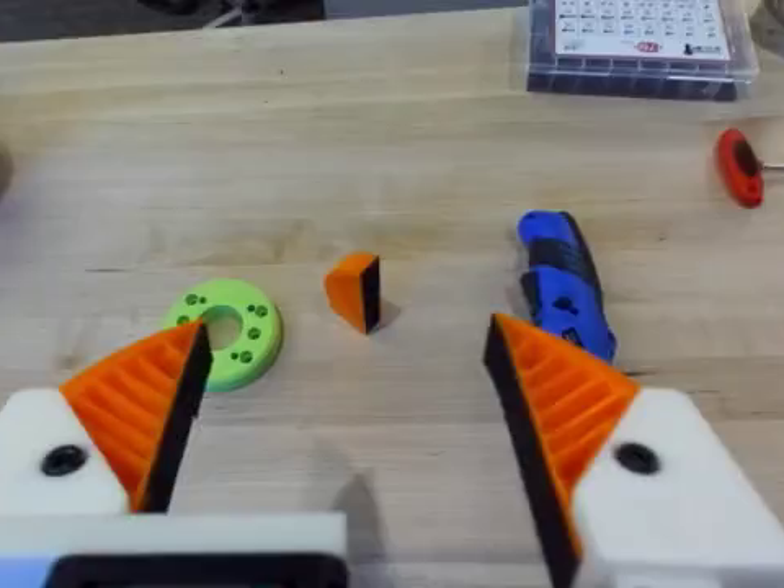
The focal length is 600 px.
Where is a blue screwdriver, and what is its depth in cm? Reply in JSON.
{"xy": [562, 298], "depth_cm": 42.1}
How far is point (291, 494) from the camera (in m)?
0.405
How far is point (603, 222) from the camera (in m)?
0.492
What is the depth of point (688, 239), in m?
0.477
